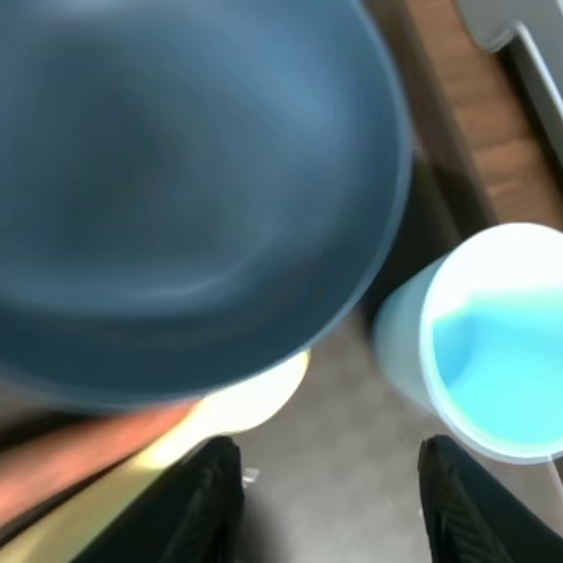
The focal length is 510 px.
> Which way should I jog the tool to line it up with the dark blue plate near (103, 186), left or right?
left
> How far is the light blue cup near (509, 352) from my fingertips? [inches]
5.2 in
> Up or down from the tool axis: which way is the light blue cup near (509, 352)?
down
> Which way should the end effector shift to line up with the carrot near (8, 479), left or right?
left
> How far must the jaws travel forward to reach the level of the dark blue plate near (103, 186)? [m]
0.145 m
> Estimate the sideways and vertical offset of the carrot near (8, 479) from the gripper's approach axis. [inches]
left by 4.5 in, then down by 2.8 in
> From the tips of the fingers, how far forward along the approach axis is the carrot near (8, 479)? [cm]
6.0 cm
